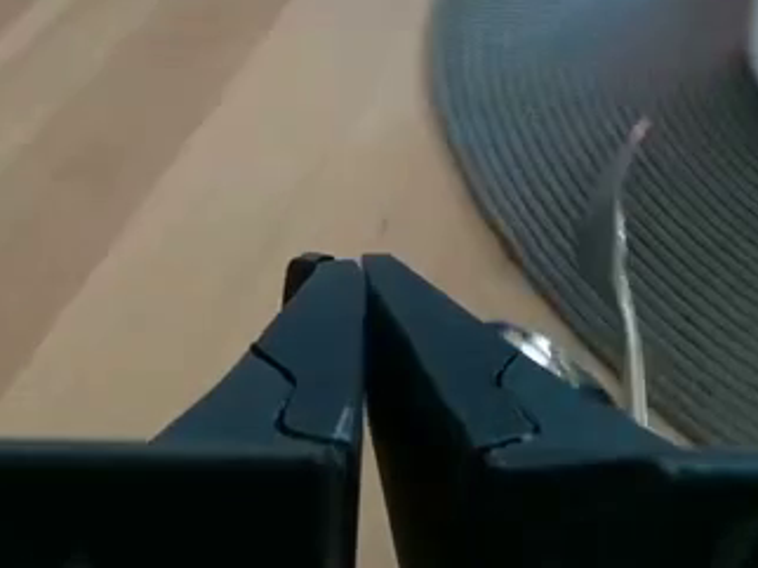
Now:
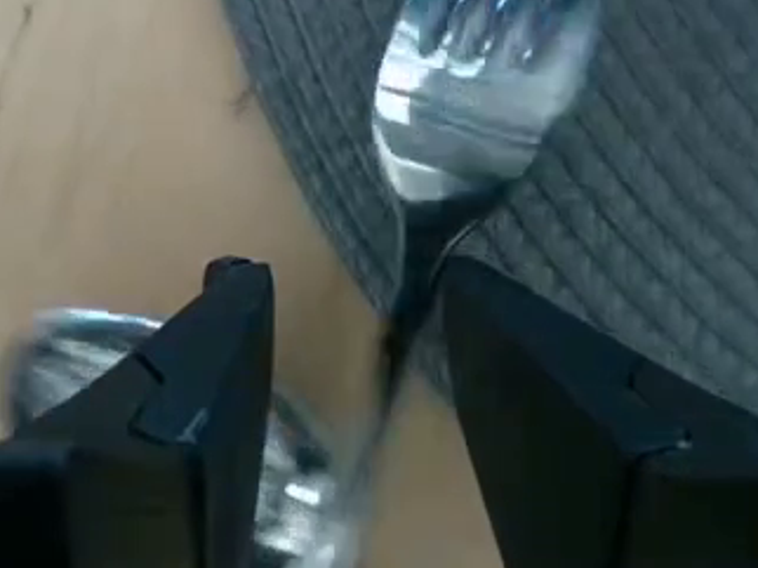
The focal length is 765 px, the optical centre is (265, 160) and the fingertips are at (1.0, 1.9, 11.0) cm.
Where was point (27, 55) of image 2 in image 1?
[386, 241]
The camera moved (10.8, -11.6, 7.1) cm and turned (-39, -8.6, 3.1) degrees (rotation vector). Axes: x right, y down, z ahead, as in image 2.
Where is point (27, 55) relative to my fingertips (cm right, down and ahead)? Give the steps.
Match in image 1: (386, 241)
Lens distortion: small
Corrected for the turn = (386, 241) rotated by (39, 8.6, -3.1) degrees = (537, -359)
Disparity in x = 537 − 27 = 510 px
Pixels from centre = 537 − 265 = 272 px
Depth = (focal length × move right − pixels from centre × move ahead) ÷ disparity = (765 × 10.8 − 272 × 7.1) ÷ 510 = (8262 − 1931.2) ÷ 510 = 6330.8 ÷ 510 = 12.4 cm
Right of the camera = (x − centre x) × depth ÷ focal length = (27 − 265) × 12.4 ÷ 765 = -3.9 cm
Down from the camera = (y − centre y) × depth ÷ focal length = (55 − 160) × 12.4 ÷ 765 = -1.7 cm
From the fingertips = (right, down, depth) − fingertips = (-3.9, -1.7, 12.4) − (1.0, 1.9, 11.0) = (-4.9, -3.6, 1.4) cm
Between the fingers? no
